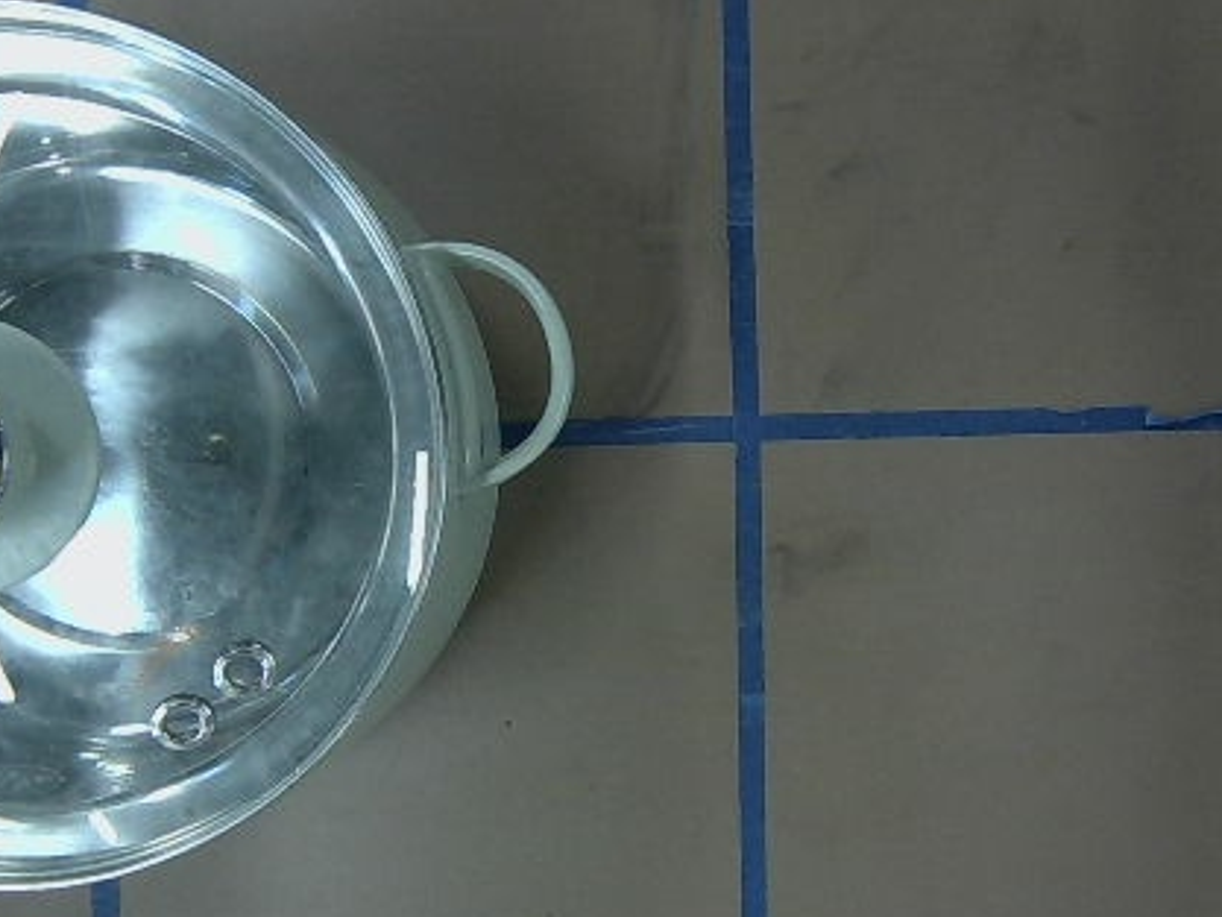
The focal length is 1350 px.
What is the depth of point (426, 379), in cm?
37.7
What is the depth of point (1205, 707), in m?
0.521
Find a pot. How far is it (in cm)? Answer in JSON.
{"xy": [127, 467], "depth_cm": 42.3}
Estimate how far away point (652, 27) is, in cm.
50.0
